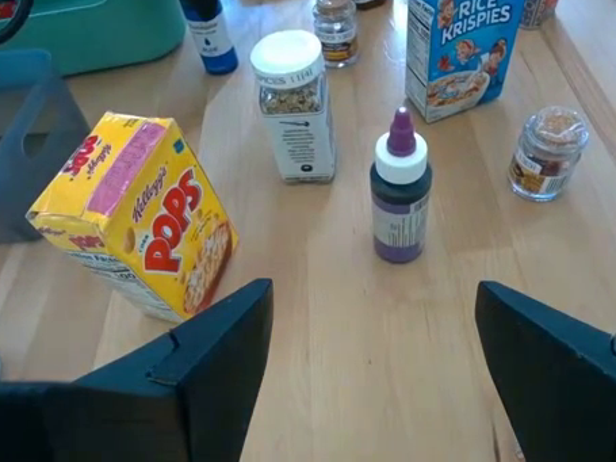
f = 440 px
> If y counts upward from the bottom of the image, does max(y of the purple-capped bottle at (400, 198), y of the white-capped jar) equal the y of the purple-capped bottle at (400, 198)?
no
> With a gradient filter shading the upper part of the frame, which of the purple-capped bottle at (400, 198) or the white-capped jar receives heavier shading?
the white-capped jar
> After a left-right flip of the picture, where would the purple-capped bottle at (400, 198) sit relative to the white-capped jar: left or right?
left
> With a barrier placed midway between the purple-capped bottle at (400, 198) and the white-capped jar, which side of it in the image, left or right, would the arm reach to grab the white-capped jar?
left
